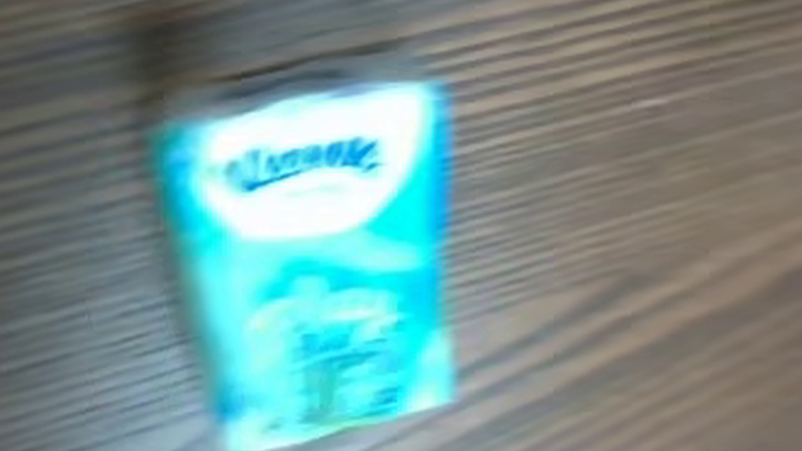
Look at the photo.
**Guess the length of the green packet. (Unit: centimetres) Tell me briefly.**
Estimated 7.6 centimetres.

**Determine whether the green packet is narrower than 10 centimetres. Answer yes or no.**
Yes.

